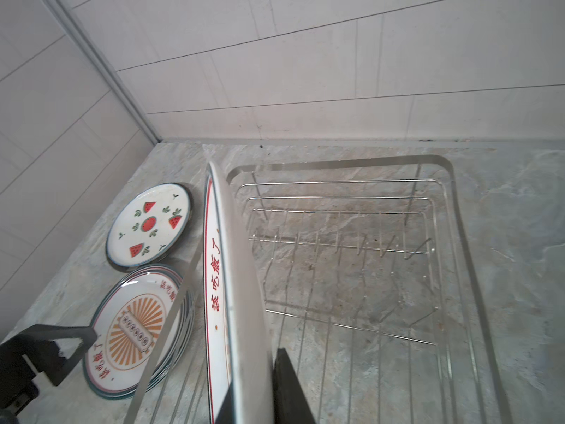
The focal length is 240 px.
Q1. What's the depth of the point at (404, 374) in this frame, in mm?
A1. 285 mm

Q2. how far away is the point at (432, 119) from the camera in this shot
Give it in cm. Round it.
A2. 48 cm

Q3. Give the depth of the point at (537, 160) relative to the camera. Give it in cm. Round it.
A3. 41 cm

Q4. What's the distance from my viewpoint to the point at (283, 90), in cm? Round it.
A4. 53 cm

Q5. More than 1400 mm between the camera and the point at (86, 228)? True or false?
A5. false

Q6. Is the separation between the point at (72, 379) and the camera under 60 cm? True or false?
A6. true

